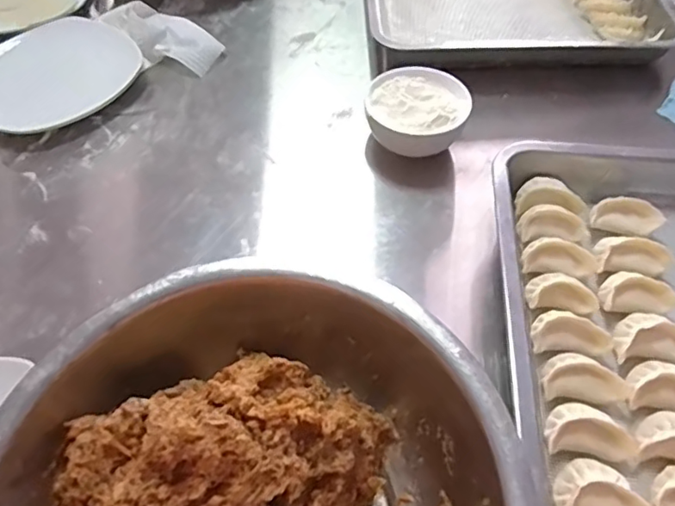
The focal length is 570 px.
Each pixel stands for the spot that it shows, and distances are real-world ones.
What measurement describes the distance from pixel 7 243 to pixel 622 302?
502 mm

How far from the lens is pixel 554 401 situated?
393 millimetres

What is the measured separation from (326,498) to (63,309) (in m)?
0.259

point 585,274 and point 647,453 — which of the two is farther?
point 585,274

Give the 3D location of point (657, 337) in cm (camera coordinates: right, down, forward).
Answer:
(22.2, 5.8, 40.2)

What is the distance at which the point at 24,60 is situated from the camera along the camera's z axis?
588 mm

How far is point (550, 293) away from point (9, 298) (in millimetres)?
422

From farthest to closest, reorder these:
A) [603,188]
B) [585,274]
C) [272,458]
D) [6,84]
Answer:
[6,84]
[603,188]
[585,274]
[272,458]

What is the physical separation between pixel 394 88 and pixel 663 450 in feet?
1.169

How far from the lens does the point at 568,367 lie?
39.2 cm

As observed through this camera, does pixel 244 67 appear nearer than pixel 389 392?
No

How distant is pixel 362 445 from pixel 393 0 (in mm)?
540

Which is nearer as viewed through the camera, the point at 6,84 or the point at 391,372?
the point at 391,372

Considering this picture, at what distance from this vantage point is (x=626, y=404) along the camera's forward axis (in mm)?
384

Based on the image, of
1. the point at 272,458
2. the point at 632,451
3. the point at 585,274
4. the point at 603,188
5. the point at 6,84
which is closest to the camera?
the point at 272,458

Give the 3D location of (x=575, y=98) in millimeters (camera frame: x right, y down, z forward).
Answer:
(250, -163, 585)

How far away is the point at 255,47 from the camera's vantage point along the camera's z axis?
2.149ft

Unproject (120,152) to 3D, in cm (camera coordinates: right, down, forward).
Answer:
(-21.4, -10.0, 55.5)

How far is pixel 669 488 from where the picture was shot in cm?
34.7

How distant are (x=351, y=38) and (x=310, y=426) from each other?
0.488 meters

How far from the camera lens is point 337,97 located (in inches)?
23.37

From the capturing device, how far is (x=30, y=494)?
0.326 meters

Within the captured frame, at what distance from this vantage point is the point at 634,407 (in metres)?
0.384
